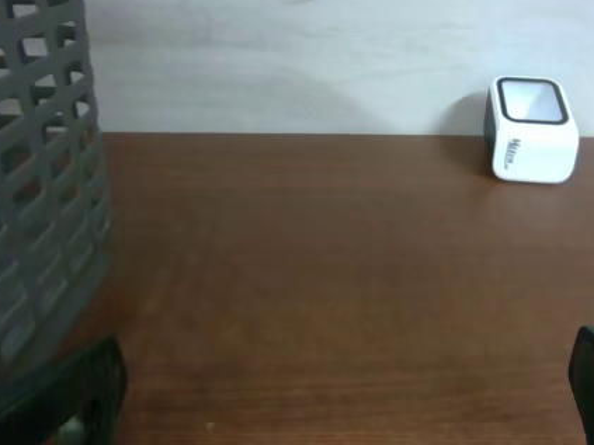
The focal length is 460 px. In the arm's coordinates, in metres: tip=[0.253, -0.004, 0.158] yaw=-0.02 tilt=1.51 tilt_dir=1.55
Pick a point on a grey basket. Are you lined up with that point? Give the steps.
Grey basket: pixel (4, 191)
Spot straight below the gripper: below the image
Gap right in the image ≈ -0.173 m
Gap up in the image ≈ 0.131 m
Image right, in the arm's axes = (cos(yaw), sin(yaw)) = (cos(-0.02), sin(-0.02)) = (1.000, -0.020)
Image up, in the arm's axes = (-sin(yaw), cos(yaw)) = (0.020, 1.000)
Move = gap right × image right + gap up × image up = -0.173 × (1.000, -0.020) + 0.131 × (0.020, 1.000) = (-0.170, 0.134) m
Target = tip + move = (0.253, -0.004) + (-0.170, 0.134) = (0.083, 0.130) m
Length of the move = √((-0.170)² + 0.134²) = 0.216 m
Lined up (within 0.02 m)? 0.216 ≥ 0.02, so no
